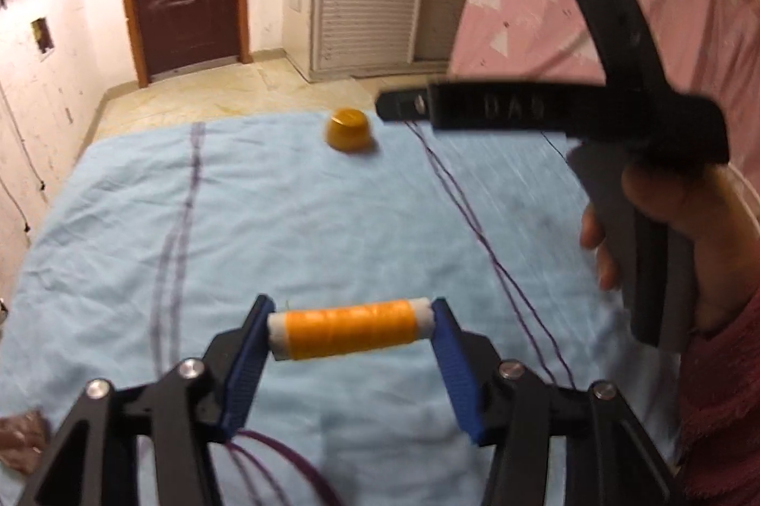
With the gripper opened to 9 cm, will the yellow bowl fit between the fingers? True or false?
Answer: true
how far away is the yellow bowl from the camera in this shot
(Unit: centimetres)
Answer: roughly 26.8 cm
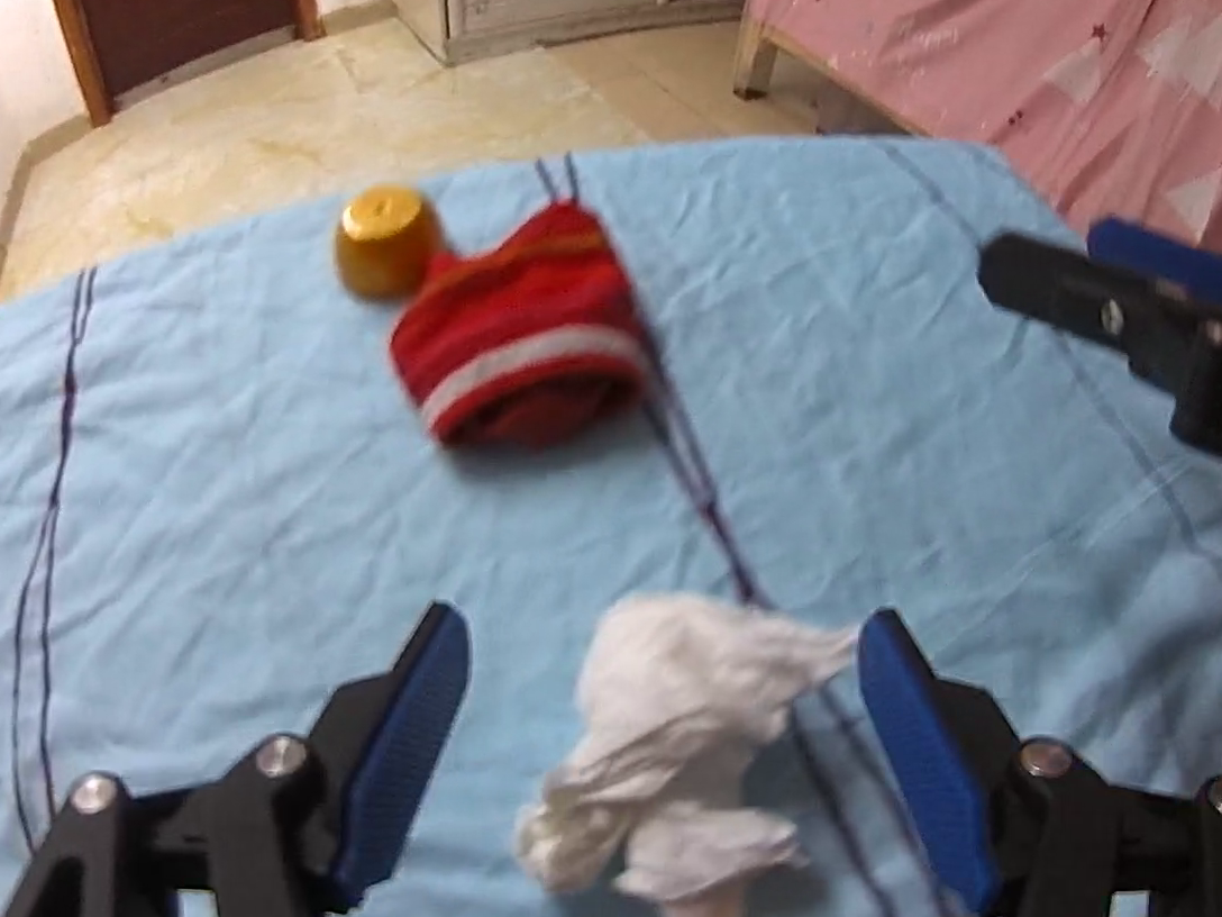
With the gripper opened to 10 cm, will the hat fit between the fingers? True or false?
Answer: true
how far away is the hat from the camera in this shot
(Unit: centimetres)
Answer: roughly 17.8 cm
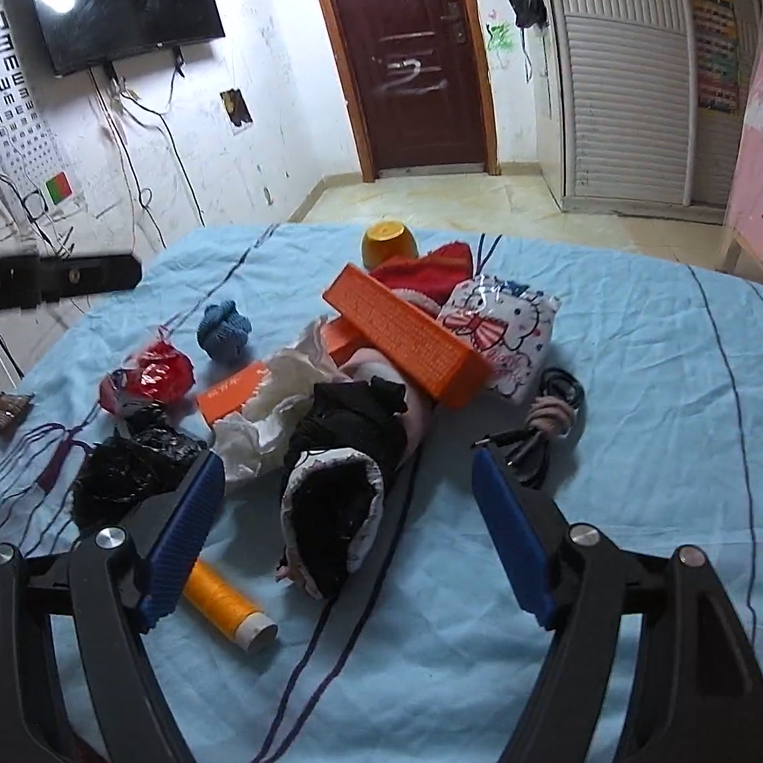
With the gripper opened to 4 cm, will the orange box @ [452, 372] fit between the fingers? True or false?
Answer: true
how far away is the orange box @ [452, 372] from the camera in this shot
(Unit: centimetres)
Answer: roughly 15.4 cm
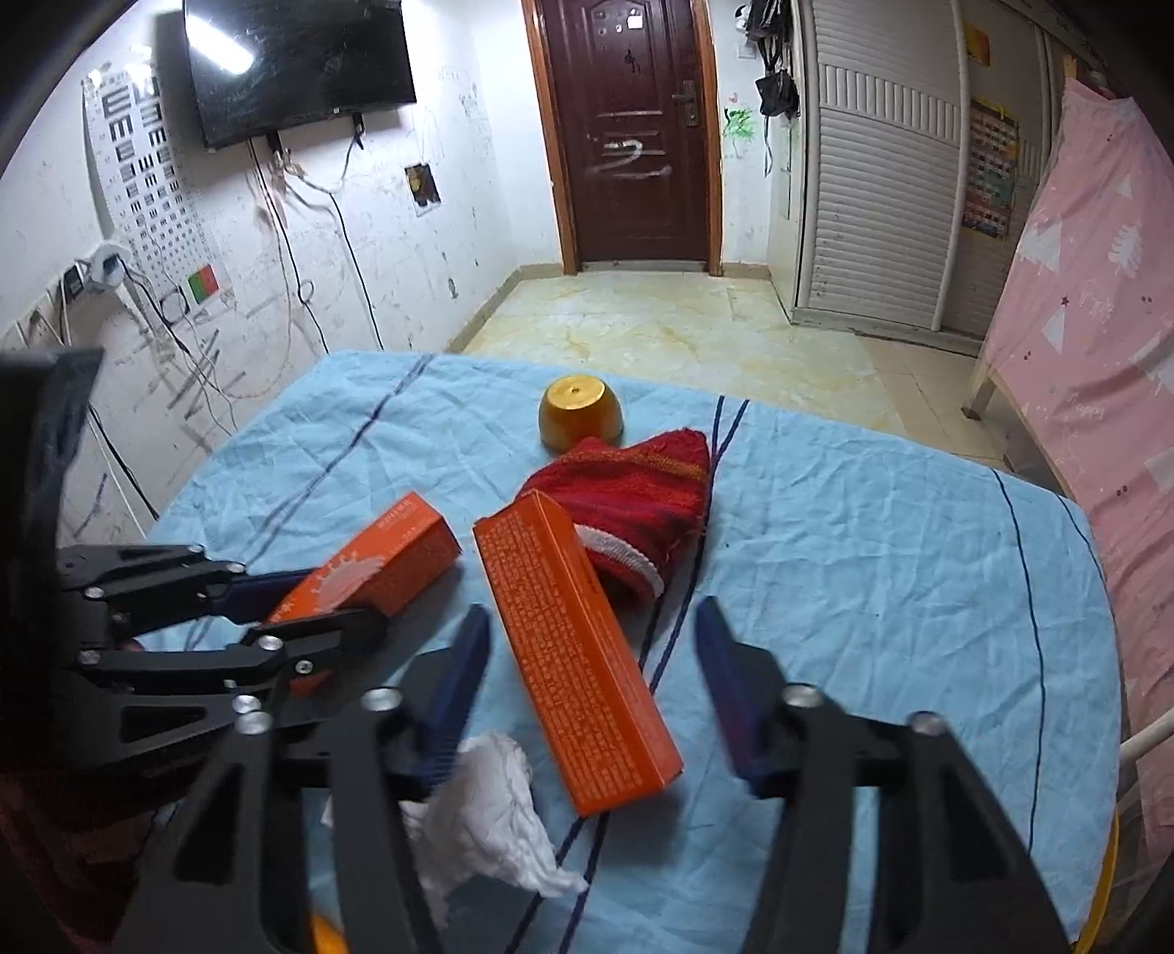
how far away is the white tissue from the camera in this shot
(Unit: centimetres)
Answer: roughly 8.2 cm
